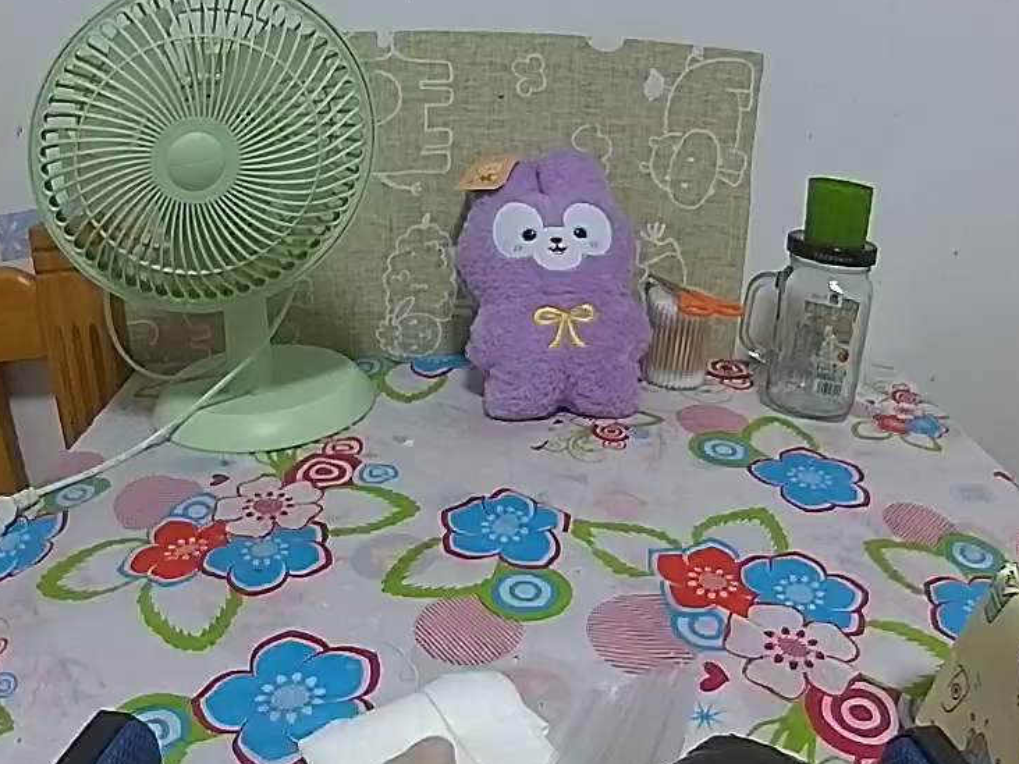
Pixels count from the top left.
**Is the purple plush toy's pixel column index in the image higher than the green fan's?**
yes

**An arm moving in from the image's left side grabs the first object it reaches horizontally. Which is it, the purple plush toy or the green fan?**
the green fan

